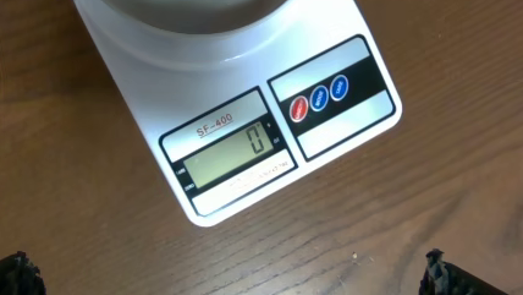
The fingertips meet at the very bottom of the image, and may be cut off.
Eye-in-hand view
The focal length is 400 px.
Tell me how far the end effector's fingertips are from the display at x=247, y=145. Answer in inches. Answer in a sentence. Answer: The gap is 5.8 inches.
from the fingertips, is the white scale at x=256, y=102 under 3 inches away
Answer yes or no. Answer: No
